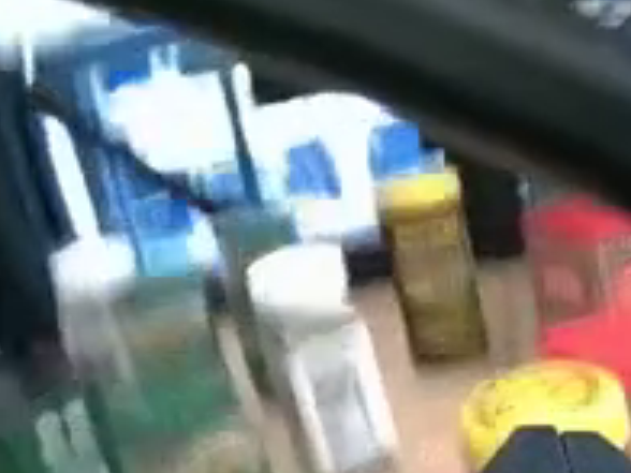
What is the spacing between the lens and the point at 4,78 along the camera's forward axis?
2.629ft

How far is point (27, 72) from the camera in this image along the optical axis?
2.633 ft

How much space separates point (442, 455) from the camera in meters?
0.498

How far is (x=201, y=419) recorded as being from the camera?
367mm

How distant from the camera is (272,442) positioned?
55.6cm

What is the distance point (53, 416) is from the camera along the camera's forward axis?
490mm
